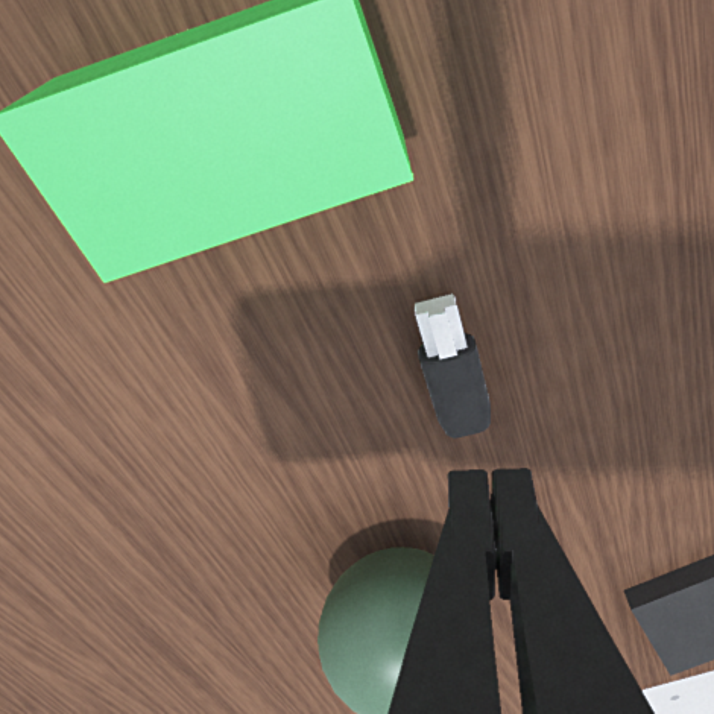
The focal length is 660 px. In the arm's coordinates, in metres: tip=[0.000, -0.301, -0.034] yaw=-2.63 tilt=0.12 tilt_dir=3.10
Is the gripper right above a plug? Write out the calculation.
Plug: pixel (451, 369)
Spot straight below the gripper: (463, 383)
Gap right in the image ~ -0.003 m
Gap up in the image ~ 0.005 m
Image right, in the arm's axes = (cos(yaw), sin(yaw)) = (cos(-2.63), sin(-2.63)) = (-0.872, -0.490)
Image up, in the arm's axes = (-sin(yaw), cos(yaw)) = (0.490, -0.872)
Move = gap right * image right + gap up * image up = -0.003 * (-0.872, -0.490) + 0.005 * (0.490, -0.872) = (0.005, -0.003) m
New position = tip + move = (0.000, -0.301) + (0.005, -0.003) = (0.005, -0.304) m
Distance to move = sqrt(0.005**2 + (-0.003)**2) = 0.006 m
Lined up (within 0.02 m)? 0.006 < 0.02, so yes
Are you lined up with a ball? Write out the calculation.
Ball: pixel (371, 626)
Spot straight below the gripper: (463, 383)
Gap right in the image ~ -0.033 m
Gap up in the image ~ -0.072 m
Image right, in the arm's axes = (cos(yaw), sin(yaw)) = (cos(-2.63), sin(-2.63)) = (-0.872, -0.490)
Image up, in the arm's axes = (-sin(yaw), cos(yaw)) = (0.490, -0.872)
Move = gap right * image right + gap up * image up = -0.033 * (-0.872, -0.490) + (-0.072) * (0.490, -0.872) = (-0.007, 0.079) m
New position = tip + move = (0.000, -0.301) + (-0.007, 0.079) = (-0.007, -0.222) m
Distance to move = sqrt((-0.007)**2 + 0.079**2) = 0.079 m
Lined up (within 0.02 m)? 0.079 >= 0.02, so no
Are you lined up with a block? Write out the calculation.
Block: pixel (213, 131)
Spot straight below the gripper: (463, 383)
Gap right in the image ~ -0.051 m
Gap up in the image ~ 0.081 m
Image right, in the arm's axes = (cos(yaw), sin(yaw)) = (cos(-2.63), sin(-2.63)) = (-0.872, -0.490)
Image up, in the arm's axes = (-sin(yaw), cos(yaw)) = (0.490, -0.872)
Move = gap right * image right + gap up * image up = -0.051 * (-0.872, -0.490) + 0.081 * (0.490, -0.872) = (0.084, -0.046) m
New position = tip + move = (0.000, -0.301) + (0.084, -0.046) = (0.084, -0.347) m
Distance to move = sqrt(0.084**2 + (-0.046)**2) = 0.096 m
Lined up (within 0.02 m)? 0.096 >= 0.02, so no
